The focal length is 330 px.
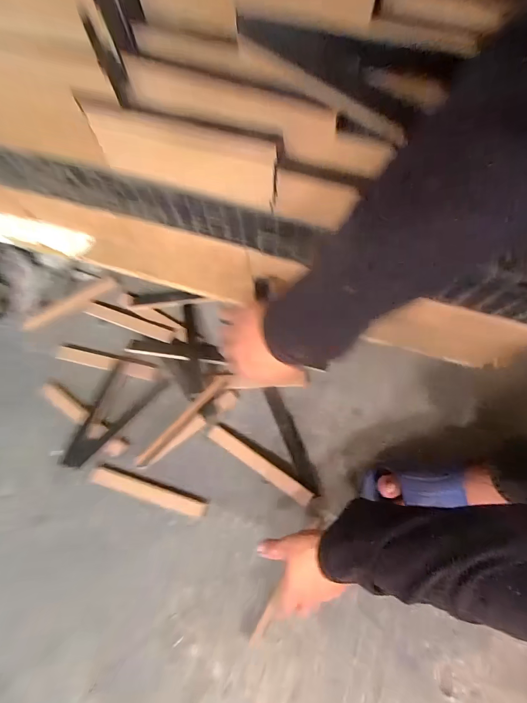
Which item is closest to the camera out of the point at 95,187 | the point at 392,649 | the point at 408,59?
the point at 408,59

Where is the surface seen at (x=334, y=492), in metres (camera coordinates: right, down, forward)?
(0.105, 0.207, 0.491)

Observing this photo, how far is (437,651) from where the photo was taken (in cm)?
43.7

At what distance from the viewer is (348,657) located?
1.404ft

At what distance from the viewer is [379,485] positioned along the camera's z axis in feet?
1.46

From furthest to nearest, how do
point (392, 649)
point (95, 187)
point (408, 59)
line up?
1. point (392, 649)
2. point (95, 187)
3. point (408, 59)

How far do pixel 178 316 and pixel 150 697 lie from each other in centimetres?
52.6

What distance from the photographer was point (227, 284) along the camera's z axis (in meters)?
0.46

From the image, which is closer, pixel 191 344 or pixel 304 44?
pixel 304 44

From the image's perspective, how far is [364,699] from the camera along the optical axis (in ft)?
1.37

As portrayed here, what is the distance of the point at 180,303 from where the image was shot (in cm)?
58.4

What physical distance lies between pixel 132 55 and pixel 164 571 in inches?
23.02

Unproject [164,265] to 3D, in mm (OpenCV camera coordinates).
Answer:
(-137, -119, 464)

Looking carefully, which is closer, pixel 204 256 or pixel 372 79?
pixel 372 79

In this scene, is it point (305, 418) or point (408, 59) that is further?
point (305, 418)

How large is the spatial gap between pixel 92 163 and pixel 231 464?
419 mm

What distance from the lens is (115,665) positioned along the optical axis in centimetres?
43.6

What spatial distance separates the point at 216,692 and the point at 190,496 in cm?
23.3

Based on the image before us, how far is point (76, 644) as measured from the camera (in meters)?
0.44

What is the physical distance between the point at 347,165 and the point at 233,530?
1.556ft

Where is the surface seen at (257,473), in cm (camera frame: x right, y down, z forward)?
(-0.9, 18.3, 50.2)

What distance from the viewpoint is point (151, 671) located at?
17.12 inches

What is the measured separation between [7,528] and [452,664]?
2.120ft
